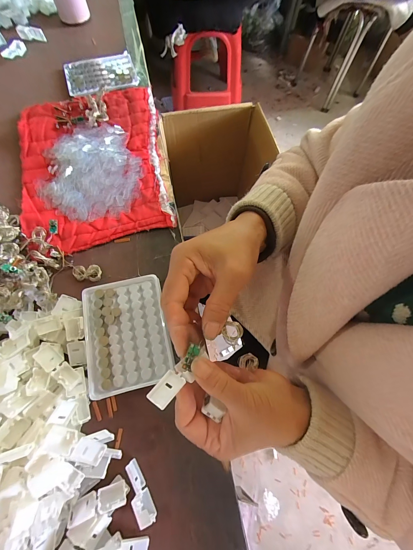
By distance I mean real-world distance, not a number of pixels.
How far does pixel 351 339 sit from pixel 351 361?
0.73 inches

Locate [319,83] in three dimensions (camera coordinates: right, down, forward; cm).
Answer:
(71.8, -122.0, 156.8)

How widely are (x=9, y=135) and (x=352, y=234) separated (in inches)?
21.62

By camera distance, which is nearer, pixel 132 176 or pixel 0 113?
pixel 132 176

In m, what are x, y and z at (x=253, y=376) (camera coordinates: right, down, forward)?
(0.046, 0.098, 0.238)

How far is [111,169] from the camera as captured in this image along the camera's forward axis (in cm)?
39.1

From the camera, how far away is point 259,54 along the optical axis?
164.8 centimetres

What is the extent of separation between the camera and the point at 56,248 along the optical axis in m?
0.334

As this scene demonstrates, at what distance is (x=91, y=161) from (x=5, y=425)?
36.1cm

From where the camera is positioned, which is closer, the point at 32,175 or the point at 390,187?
the point at 390,187

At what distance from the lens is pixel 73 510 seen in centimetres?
24.1

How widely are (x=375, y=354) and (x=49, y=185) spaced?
0.460 metres

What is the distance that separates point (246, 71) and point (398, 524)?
2124 millimetres

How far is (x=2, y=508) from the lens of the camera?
205mm

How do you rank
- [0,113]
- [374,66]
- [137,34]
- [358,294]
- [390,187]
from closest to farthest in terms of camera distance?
[390,187] → [358,294] → [0,113] → [137,34] → [374,66]

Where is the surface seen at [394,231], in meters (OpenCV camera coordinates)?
(0.120, -0.028, 0.157)

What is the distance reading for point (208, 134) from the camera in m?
0.837

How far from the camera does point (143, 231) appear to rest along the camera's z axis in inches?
14.38

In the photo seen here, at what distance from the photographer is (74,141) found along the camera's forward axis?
40.4 centimetres

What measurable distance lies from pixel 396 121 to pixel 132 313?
0.986 feet

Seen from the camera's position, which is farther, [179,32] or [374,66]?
[374,66]

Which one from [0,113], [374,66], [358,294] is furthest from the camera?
[374,66]

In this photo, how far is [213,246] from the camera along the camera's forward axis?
0.696ft
